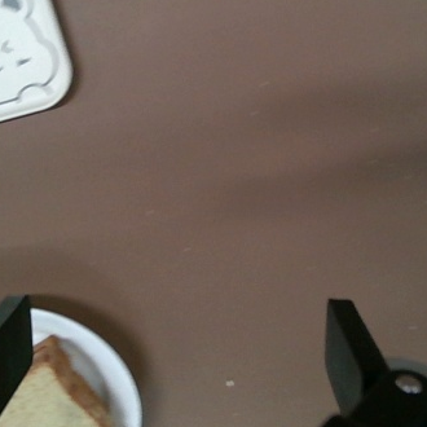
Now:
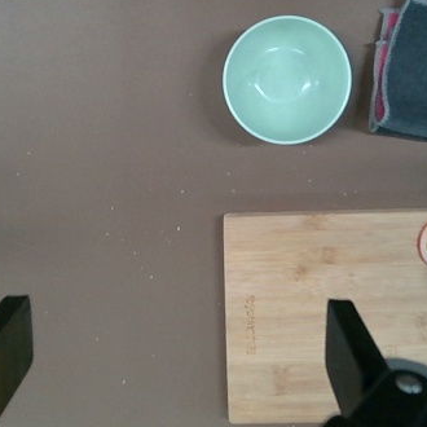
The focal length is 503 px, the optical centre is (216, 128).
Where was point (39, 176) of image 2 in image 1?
[280, 109]
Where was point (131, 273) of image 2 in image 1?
[407, 202]
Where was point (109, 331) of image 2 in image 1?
[389, 274]
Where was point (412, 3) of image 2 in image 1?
out of view
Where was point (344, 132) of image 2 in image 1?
out of view
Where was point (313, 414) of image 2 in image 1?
out of view
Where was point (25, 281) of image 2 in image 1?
[282, 236]
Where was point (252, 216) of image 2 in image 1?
out of view
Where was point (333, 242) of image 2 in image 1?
out of view
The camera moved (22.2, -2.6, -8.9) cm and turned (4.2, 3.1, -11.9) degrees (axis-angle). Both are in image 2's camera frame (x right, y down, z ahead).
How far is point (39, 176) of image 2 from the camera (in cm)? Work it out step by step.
Same point in image 1: (280, 109)
Lens distortion: small
Corrected for the turn = (280, 109) rotated by (-4.2, -3.1, 11.9) degrees = (251, 156)
Disparity in x = 251 - 39 = 212 px
Pixels from centre = 251 - 216 = 35 px
Depth = (focal length * move right - pixels from centre * move ahead) / disparity = (503 * 22.2 - 35 * (-8.9)) / 212 = (11166.6 - (-311.5)) / 212 = 11478.1 / 212 = 54.1 cm
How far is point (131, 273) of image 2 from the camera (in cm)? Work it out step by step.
Same point in image 1: (407, 202)
Lens distortion: small
Corrected for the turn = (407, 202) rotated by (-4.2, -3.1, 11.9) degrees = (356, 273)
Disparity in x = 356 - 131 = 225 px
Pixels from centre = 356 - 216 = 140 px
Depth = (focal length * move right - pixels from centre * move ahead) / disparity = (503 * 22.2 - 140 * (-8.9)) / 225 = (11166.6 - (-1246)) / 225 = 12412.6 / 225 = 55.2 cm
